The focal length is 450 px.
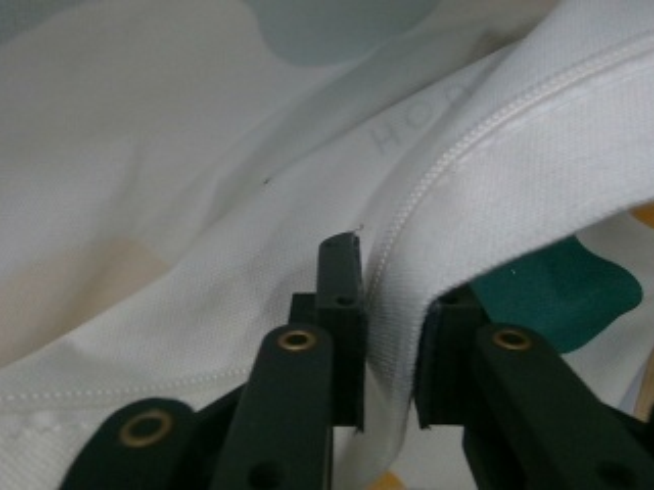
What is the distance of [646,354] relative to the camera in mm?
190

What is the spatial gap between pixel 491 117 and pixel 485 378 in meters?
0.045

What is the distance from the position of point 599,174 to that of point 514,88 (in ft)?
0.069

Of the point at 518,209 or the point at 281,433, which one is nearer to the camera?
the point at 281,433

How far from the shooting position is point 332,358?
0.065 metres

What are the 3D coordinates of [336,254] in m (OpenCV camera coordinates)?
(0.002, 0.002, 0.093)

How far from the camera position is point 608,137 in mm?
70

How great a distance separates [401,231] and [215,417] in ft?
0.153

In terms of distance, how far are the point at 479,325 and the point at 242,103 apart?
15.6 centimetres

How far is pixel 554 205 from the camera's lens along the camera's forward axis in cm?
7.2

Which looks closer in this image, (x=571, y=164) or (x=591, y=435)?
(x=591, y=435)

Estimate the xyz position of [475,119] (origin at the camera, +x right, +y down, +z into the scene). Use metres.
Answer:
(0.027, -0.023, 0.081)

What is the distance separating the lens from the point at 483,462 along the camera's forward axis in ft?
0.220

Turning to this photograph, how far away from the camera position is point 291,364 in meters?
0.063

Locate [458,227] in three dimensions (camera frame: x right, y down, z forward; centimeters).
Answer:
(2.4, -0.3, 7.9)

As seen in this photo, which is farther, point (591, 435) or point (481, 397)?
point (481, 397)

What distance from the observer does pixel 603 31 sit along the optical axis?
0.237ft

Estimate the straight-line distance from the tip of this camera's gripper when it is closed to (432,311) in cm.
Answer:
3.7

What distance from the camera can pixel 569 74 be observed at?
72 mm

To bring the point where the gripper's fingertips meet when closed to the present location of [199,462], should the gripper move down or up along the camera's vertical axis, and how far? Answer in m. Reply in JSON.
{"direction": "down", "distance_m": 0.021}

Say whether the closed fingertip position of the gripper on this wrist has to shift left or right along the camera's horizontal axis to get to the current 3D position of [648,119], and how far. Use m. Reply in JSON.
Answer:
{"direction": "right", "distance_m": 0.039}

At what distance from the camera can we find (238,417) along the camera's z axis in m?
0.053

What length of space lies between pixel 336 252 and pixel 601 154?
0.167ft

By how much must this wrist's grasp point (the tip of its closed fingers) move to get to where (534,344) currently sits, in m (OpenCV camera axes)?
(0.021, 0.008, -0.045)

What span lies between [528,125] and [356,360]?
0.164ft
